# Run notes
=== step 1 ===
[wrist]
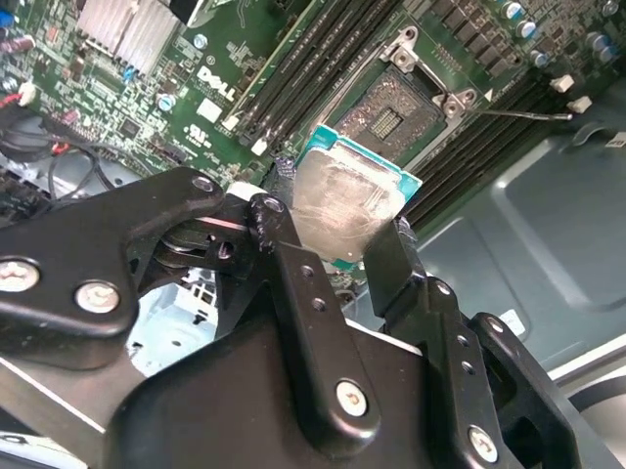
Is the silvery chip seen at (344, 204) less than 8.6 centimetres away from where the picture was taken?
no
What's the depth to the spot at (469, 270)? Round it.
around 26 centimetres
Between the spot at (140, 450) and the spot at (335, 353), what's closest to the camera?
the spot at (140, 450)
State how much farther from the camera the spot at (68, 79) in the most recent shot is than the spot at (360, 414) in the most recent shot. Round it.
around 18 centimetres
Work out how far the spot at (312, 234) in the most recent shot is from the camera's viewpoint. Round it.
around 15 centimetres
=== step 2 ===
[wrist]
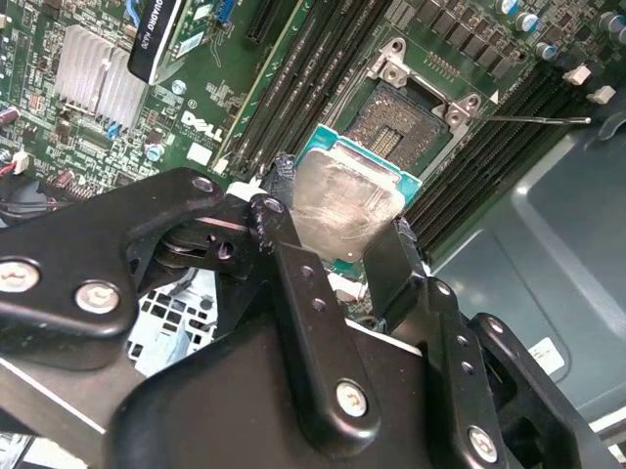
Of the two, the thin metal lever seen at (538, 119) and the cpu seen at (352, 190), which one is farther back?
the thin metal lever
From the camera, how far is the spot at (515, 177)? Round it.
around 25 centimetres
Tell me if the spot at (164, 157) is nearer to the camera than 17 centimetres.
no
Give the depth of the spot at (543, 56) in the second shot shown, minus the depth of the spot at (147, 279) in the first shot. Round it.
11 centimetres
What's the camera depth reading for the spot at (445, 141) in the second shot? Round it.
around 24 centimetres
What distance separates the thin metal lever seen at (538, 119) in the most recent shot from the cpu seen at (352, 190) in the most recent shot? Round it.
around 16 centimetres
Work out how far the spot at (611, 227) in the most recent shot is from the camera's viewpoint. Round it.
around 19 centimetres
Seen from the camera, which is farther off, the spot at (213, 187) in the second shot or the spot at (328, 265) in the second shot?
the spot at (328, 265) in the second shot
